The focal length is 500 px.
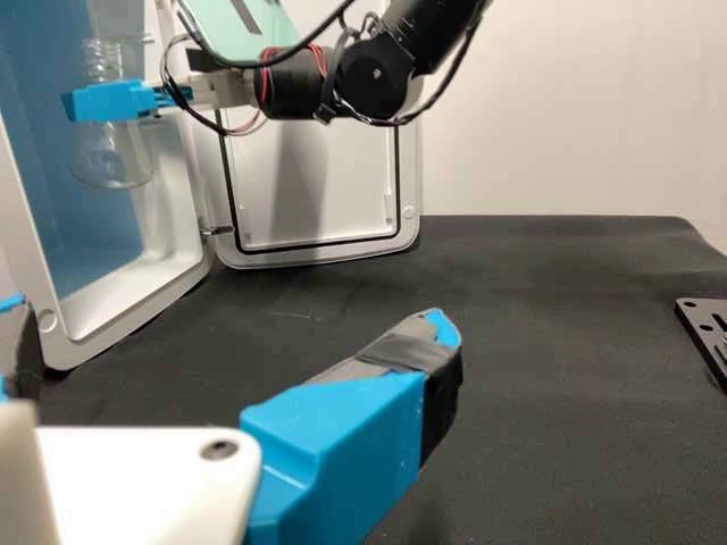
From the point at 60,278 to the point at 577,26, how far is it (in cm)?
68.9

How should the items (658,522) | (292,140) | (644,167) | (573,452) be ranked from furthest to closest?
(644,167)
(292,140)
(573,452)
(658,522)

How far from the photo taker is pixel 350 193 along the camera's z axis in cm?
62.5

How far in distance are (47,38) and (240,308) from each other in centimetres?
35.2

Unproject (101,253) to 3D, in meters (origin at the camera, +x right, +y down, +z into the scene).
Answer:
(-0.318, -0.025, 0.629)

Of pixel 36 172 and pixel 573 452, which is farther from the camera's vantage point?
pixel 36 172

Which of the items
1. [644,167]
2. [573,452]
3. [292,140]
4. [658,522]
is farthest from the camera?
[644,167]

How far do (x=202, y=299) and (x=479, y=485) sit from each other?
371mm

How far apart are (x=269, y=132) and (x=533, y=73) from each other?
0.363m

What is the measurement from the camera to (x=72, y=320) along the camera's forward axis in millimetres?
469

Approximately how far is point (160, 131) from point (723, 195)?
73.2 cm

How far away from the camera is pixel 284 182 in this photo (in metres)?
0.606

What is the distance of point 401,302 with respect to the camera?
52.4cm

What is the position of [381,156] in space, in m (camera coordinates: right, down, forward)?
(0.025, -0.144, 0.616)

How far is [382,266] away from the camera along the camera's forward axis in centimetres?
62.2

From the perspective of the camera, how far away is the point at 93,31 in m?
0.532

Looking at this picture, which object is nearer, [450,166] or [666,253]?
[666,253]

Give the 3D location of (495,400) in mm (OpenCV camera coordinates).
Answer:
(98, 91, 370)

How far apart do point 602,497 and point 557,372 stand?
4.78 inches

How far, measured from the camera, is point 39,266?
398 millimetres

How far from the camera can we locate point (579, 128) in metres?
0.698

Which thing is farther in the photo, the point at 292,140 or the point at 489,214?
the point at 489,214

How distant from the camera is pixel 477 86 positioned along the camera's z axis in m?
0.702
